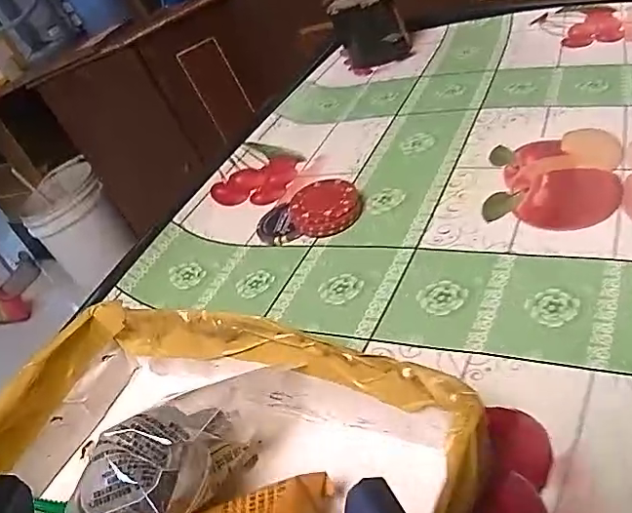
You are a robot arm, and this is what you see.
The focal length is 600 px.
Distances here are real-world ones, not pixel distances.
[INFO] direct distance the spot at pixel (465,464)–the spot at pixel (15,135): 2036 mm
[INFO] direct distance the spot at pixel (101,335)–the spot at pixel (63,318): 1798 mm
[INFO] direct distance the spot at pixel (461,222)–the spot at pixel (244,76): 1215 mm
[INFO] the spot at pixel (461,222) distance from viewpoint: 287 mm
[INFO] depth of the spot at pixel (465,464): 152 mm
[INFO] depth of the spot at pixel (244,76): 1404 mm
